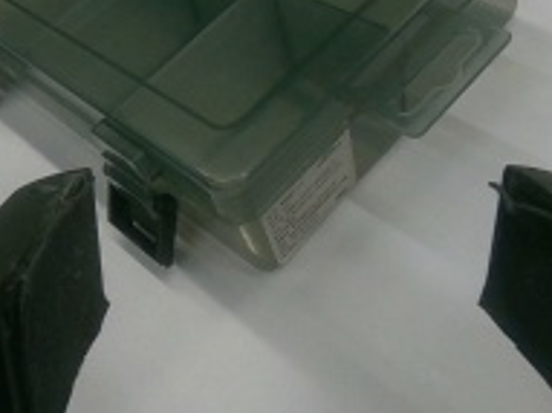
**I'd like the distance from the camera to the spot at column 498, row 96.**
about 202 mm

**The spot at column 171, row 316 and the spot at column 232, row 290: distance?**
about 19 mm

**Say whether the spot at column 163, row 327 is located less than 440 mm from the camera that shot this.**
yes

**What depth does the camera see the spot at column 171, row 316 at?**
about 180 mm

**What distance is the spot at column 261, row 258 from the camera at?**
about 175 mm

